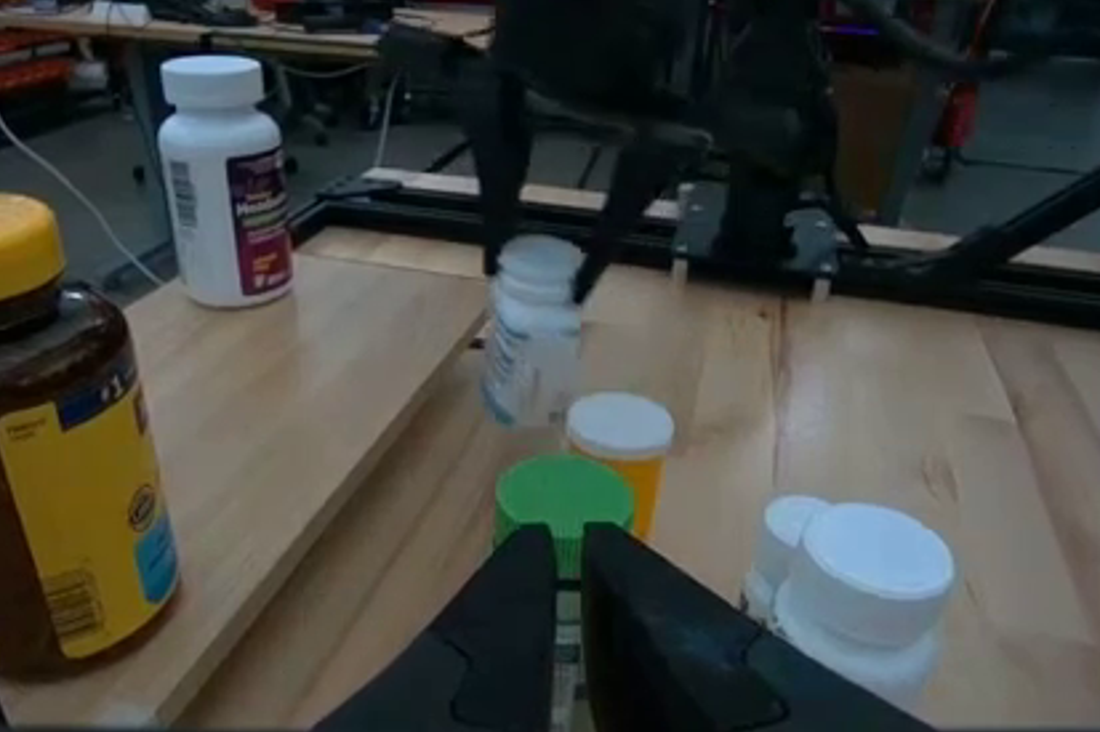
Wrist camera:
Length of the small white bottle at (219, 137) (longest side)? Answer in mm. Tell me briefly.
Around 132 mm, longest side.
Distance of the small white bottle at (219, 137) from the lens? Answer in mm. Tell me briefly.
Maybe 448 mm.
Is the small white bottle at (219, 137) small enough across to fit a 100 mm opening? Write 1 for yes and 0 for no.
1
